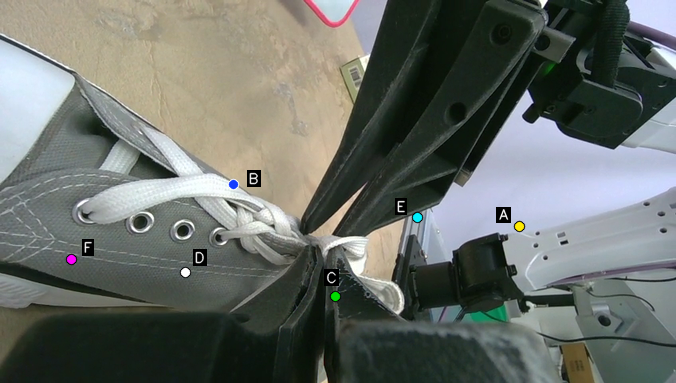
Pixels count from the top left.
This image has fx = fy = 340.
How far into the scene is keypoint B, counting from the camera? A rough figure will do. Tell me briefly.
Along the camera's viewing axis, keypoint B is 14 cm out.
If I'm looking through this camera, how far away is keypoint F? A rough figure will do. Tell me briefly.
From where the picture was taken, keypoint F is about 11 cm away.
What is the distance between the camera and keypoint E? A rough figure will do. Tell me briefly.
The camera is separated from keypoint E by 66 cm.
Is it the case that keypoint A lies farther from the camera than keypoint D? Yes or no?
yes
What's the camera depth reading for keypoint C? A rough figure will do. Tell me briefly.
From where the picture was taken, keypoint C is about 9 cm away.
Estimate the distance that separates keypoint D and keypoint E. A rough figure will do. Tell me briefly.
Keypoint D and keypoint E are 56 cm apart.
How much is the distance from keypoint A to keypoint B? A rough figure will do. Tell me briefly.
The 3D distance between keypoint A and keypoint B comes to 73 cm.
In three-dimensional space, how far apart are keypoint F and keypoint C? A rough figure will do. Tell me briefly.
The distance separating keypoint F and keypoint C is roughly 9 cm.
